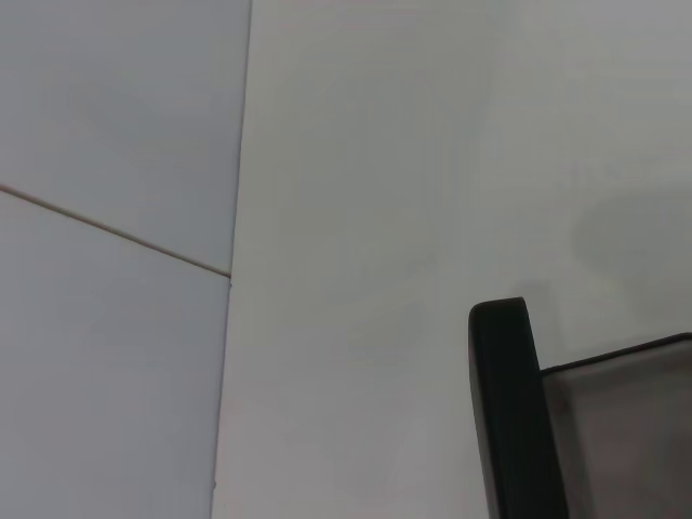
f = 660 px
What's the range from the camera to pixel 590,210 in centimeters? 27.0
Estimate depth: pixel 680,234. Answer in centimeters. 24.2
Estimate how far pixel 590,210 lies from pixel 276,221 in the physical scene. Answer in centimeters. 22.1
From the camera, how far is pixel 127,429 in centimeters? 36.7
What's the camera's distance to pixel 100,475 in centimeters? 34.9
